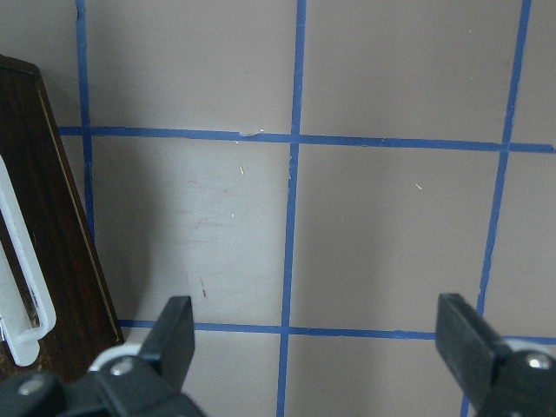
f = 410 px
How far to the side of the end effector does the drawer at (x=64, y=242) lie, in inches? From here, 9.8 inches to the left.
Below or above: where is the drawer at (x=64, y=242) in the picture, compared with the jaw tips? In the picture, the drawer at (x=64, y=242) is above the jaw tips.
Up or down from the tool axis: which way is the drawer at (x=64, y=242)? Move the gripper down.
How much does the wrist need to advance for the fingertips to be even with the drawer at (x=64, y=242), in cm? 25.8 centimeters forward.
